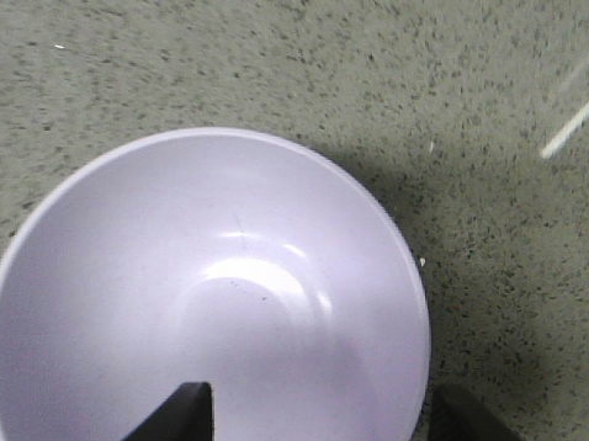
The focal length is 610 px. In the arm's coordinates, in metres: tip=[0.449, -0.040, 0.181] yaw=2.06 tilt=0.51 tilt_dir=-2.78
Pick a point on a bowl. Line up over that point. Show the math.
Bowl: at (215, 255)
Going straight down, the gripper lands at: (297, 396)
Error right in the picture ≈ -0.032 m
Error up in the picture ≈ 0.053 m
Picture right, in the arm's axes = (cos(yaw), sin(yaw)) = (cos(2.06), sin(2.06)) = (-0.470, 0.883)
Picture up, in the arm's axes = (-sin(yaw), cos(yaw)) = (-0.883, -0.470)
Move = error right × picture right + error up × picture up = -0.032 × (-0.470, 0.883) + 0.053 × (-0.883, -0.470) = (-0.032, -0.053) m
Goal = tip + move = (0.449, -0.040) + (-0.032, -0.053) = (0.417, -0.093) m
Length of the move = √((-0.032)² + (-0.053)²) = 0.062 m
Lined up to begin with (within 0.02 m)? 0.062 ≥ 0.02, so no
